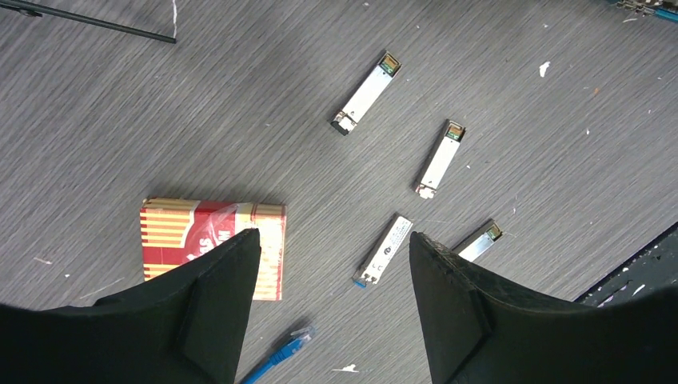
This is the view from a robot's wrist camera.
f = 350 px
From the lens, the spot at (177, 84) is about 21.0 centimeters away.
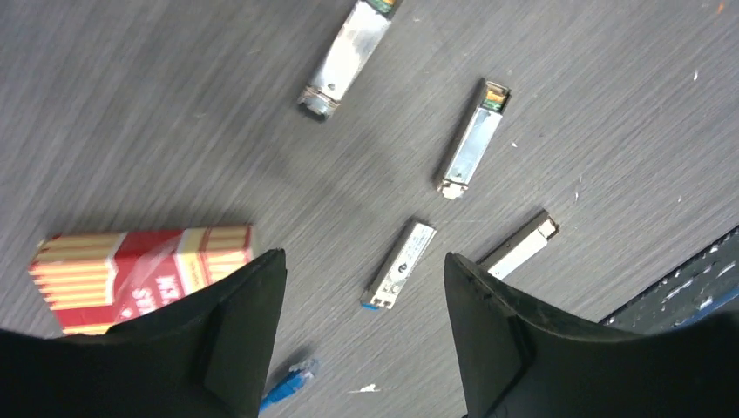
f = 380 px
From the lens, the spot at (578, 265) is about 24.2 centimeters away.
